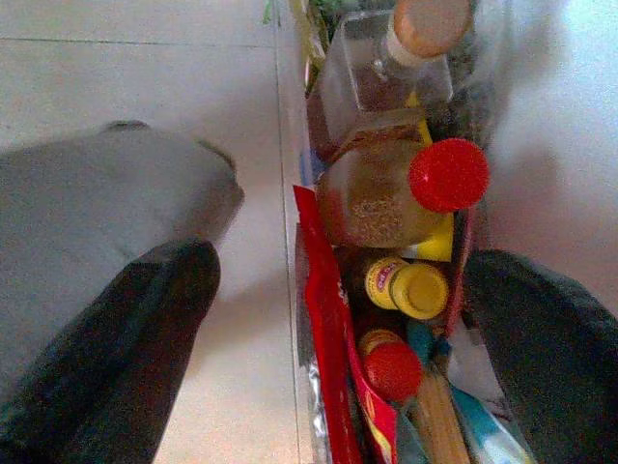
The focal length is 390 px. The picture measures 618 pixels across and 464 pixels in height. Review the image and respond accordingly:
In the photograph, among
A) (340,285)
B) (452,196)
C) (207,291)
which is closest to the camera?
(207,291)

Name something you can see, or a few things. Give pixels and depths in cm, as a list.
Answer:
- red-capped bottle (386, 193): 24.6 cm

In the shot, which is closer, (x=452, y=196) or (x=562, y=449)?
(x=562, y=449)

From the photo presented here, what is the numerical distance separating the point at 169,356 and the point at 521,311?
0.07 meters

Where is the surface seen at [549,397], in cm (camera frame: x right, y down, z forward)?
(4.4, 3.1, 7.2)

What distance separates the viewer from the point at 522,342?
80 mm

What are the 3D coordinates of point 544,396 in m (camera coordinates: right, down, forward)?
(0.044, 0.032, 0.073)

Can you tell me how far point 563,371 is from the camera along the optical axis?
0.229 feet

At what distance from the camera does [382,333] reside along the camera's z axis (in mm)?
262

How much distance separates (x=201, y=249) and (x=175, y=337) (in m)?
0.02

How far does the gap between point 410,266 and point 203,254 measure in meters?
0.17

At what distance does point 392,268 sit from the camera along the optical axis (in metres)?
0.25

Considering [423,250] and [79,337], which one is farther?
[423,250]

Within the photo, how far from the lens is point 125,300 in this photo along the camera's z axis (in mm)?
68

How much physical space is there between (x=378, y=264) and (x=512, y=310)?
0.19 meters

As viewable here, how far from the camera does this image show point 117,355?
6.0 cm

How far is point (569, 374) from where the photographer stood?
68 millimetres

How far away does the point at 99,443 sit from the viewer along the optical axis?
5.6cm
